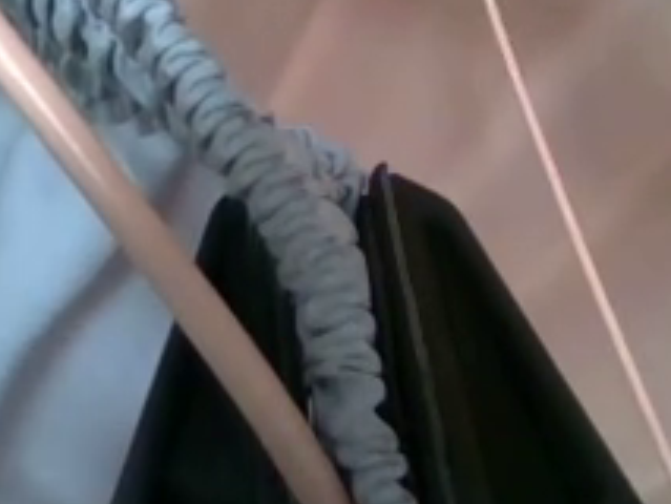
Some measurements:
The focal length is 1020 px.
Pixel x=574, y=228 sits 61.1 cm from the camera.
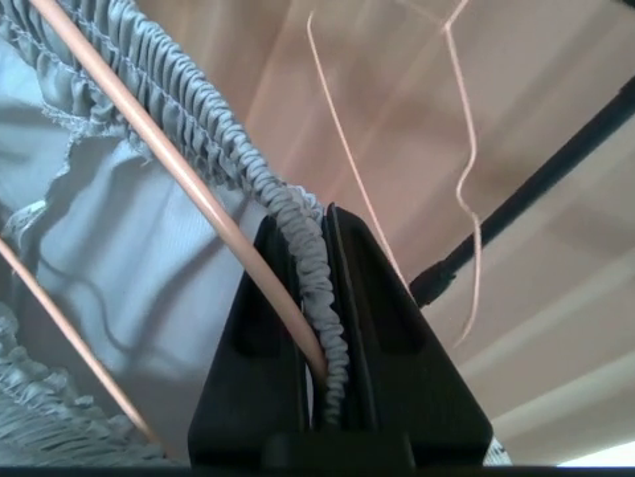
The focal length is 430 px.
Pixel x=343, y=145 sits 72.6 cm from the camera.
